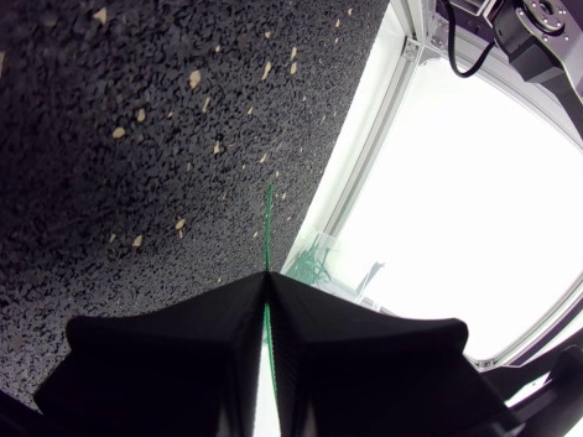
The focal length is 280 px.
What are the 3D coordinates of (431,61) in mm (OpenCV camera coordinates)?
(307, -329, 480)

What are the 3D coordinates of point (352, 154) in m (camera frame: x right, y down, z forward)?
(0.115, -0.119, 0.511)

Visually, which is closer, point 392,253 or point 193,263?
point 193,263

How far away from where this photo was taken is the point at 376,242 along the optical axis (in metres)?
0.732

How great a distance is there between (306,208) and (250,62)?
220mm

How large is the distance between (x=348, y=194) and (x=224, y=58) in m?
0.623

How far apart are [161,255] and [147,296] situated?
2.3 cm

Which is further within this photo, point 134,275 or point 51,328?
point 134,275

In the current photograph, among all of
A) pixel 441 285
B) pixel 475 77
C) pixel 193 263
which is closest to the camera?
pixel 193 263

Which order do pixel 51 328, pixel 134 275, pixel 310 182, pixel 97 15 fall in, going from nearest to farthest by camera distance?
pixel 97 15
pixel 51 328
pixel 134 275
pixel 310 182

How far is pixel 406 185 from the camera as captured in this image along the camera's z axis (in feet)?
2.070

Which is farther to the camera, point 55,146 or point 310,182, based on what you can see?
point 310,182

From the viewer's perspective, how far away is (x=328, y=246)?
1.903ft

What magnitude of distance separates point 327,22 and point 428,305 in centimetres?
80.7

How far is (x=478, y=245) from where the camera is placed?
1.958 feet

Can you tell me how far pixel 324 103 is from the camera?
18.2 cm

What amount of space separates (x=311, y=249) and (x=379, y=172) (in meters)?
0.260

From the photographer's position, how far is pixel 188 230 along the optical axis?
114 millimetres

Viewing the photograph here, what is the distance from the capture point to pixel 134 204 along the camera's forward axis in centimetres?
7.6

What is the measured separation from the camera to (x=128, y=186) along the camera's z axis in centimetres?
7.0

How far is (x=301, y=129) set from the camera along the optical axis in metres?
0.168

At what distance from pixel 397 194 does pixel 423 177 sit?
7.9cm

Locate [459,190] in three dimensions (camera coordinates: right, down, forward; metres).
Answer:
(0.395, -0.061, 0.572)
